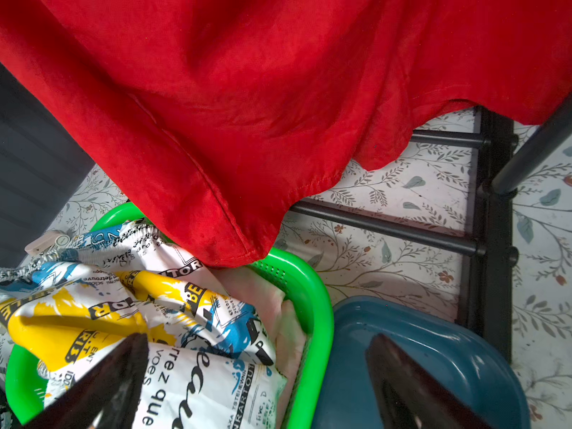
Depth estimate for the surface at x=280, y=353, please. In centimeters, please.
approx. 26.9 centimeters
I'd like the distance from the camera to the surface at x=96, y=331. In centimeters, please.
approx. 16.6 centimeters
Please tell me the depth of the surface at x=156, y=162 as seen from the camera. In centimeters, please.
approx. 19.4 centimeters
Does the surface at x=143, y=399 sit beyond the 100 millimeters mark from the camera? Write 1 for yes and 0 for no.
1
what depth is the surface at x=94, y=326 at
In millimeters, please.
approx. 171 millimeters
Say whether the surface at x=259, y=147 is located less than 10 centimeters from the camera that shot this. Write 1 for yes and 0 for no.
0
